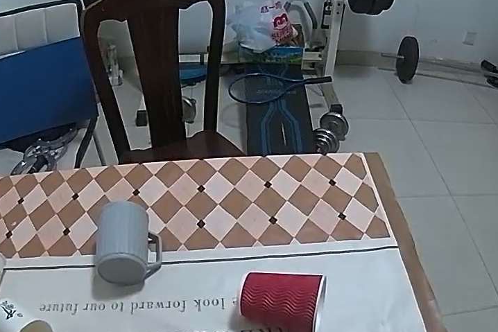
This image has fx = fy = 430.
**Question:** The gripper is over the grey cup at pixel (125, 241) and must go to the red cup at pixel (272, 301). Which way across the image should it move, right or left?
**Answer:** right

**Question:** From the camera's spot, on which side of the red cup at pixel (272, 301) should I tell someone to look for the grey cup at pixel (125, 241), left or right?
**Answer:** left

